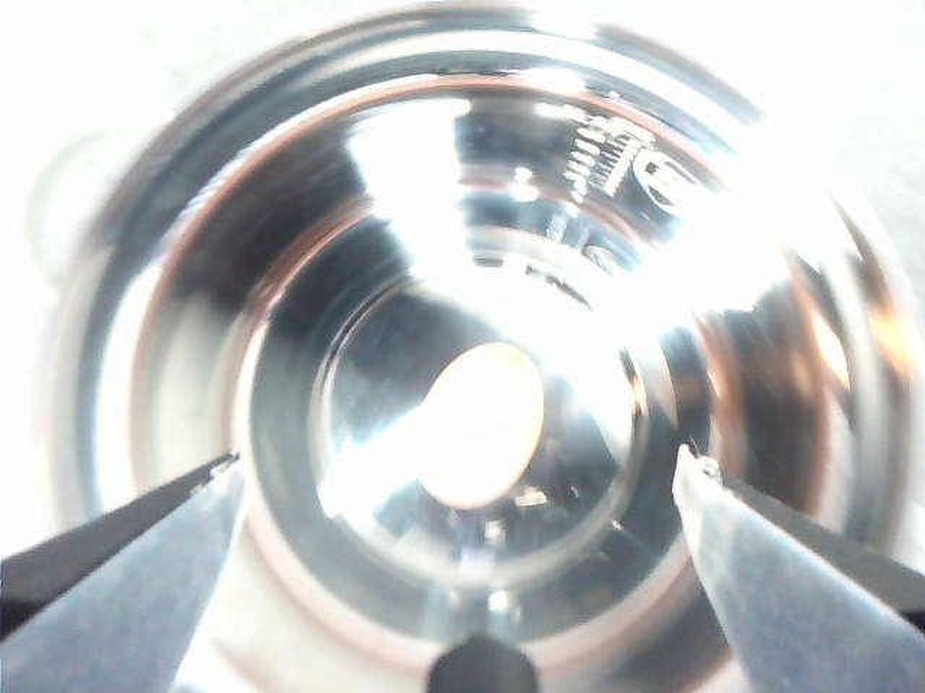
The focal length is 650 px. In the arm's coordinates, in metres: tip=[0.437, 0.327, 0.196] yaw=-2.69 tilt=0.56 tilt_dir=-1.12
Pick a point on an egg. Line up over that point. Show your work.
Egg: at (484, 423)
Going straight down, the gripper lands at: (471, 470)
Error right in the picture ≈ 0.006 m
Error up in the picture ≈ 0.021 m
Picture right, in the arm's axes = (cos(yaw), sin(yaw)) = (cos(-2.69), sin(-2.69)) = (-0.900, -0.436)
Picture up, in the arm's axes = (-sin(yaw), cos(yaw)) = (0.436, -0.900)
Move = error right × picture right + error up × picture up = 0.006 × (-0.900, -0.436) + 0.021 × (0.436, -0.900) = (0.004, -0.022) m
Goal = tip + move = (0.437, 0.327) + (0.004, -0.022) = (0.441, 0.305) m
Distance to move = √(0.004² + (-0.022)²) = 0.022 m
Lined up before the move (within 0.02 m)? 0.022 ≥ 0.02, so no
